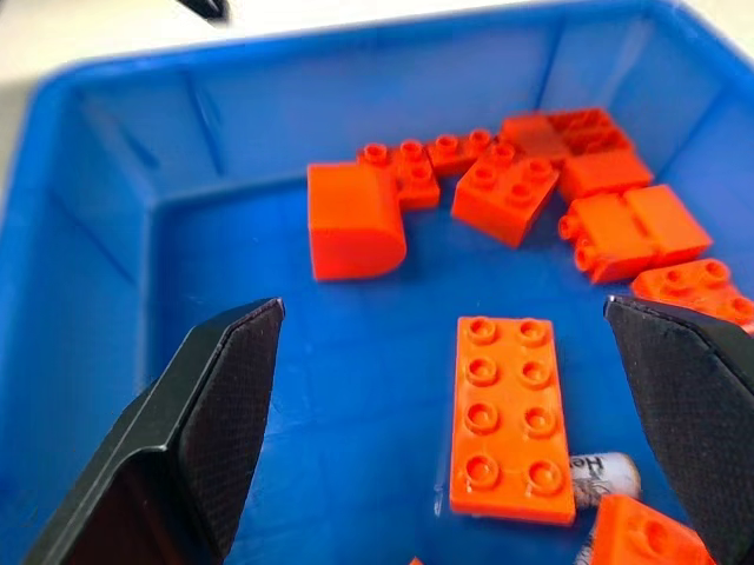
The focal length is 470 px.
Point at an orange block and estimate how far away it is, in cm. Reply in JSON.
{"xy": [509, 465], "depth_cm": 12.9}
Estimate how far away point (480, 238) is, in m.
0.19
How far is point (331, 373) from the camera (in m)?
0.16
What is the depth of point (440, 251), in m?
0.19
